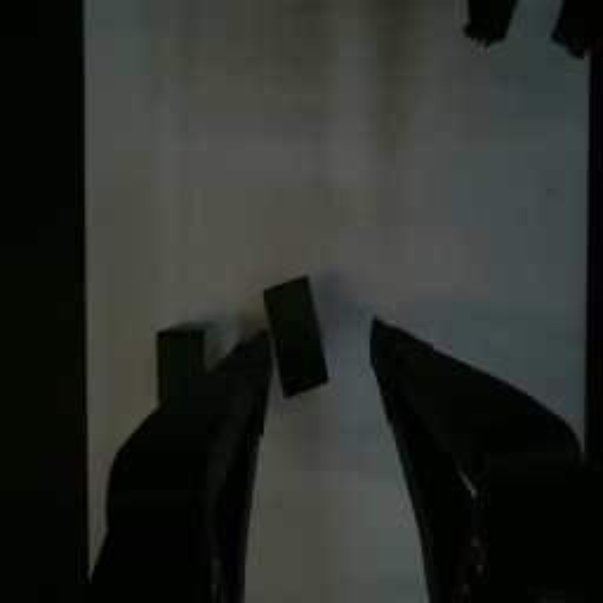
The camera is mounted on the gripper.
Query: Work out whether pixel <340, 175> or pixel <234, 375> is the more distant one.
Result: pixel <340, 175>
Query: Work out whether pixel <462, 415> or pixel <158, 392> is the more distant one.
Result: pixel <158, 392>
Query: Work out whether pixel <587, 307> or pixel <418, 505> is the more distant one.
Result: pixel <587, 307>
